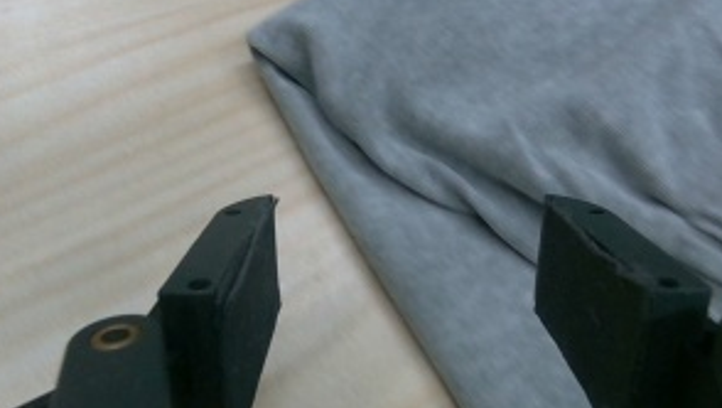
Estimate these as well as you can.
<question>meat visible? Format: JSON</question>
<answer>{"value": false}</answer>
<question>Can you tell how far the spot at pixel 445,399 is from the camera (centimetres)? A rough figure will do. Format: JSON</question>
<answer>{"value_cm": 14}</answer>
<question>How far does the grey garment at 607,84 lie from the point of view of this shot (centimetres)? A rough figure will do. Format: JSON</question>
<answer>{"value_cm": 18}</answer>
